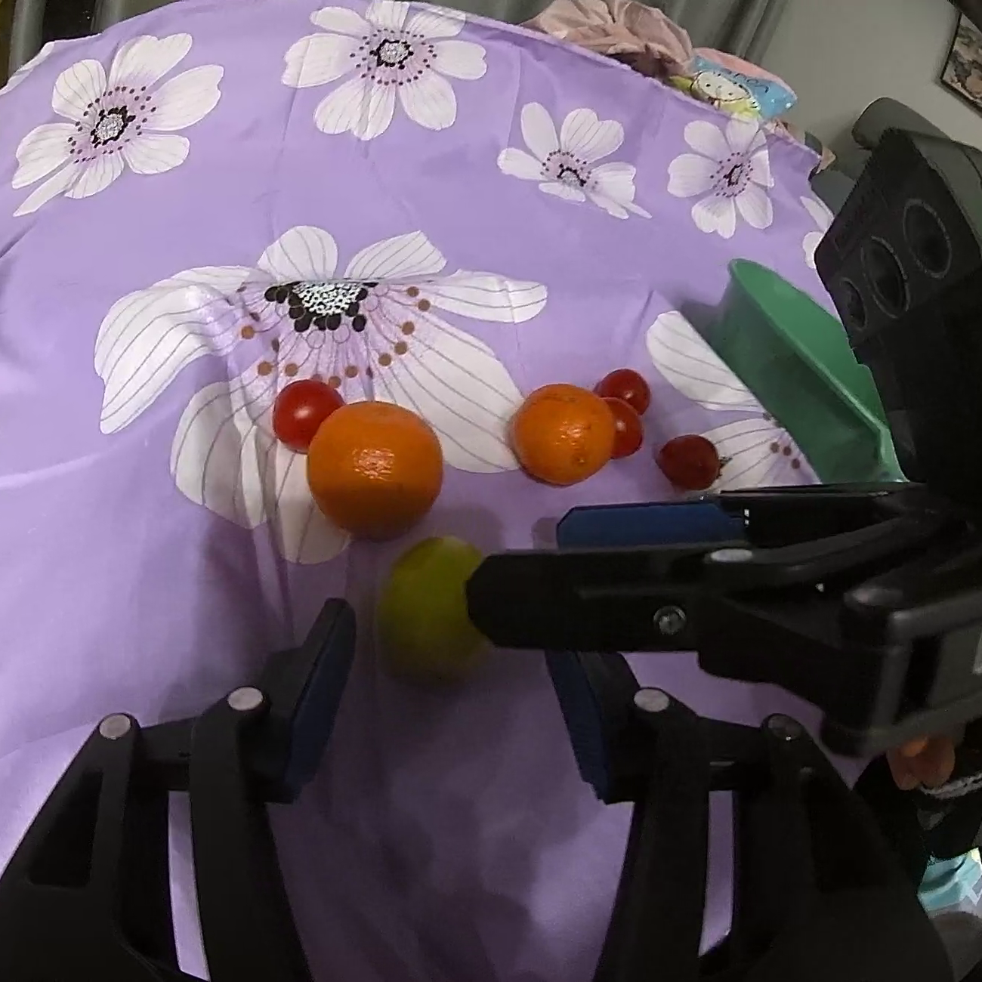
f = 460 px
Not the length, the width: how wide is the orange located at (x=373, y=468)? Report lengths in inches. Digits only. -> 1.7
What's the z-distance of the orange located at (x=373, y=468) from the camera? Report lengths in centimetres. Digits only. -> 13.6
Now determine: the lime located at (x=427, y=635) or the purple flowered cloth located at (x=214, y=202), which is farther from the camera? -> purple flowered cloth
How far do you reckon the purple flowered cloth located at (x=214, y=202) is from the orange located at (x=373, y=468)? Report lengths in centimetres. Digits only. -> 31.9
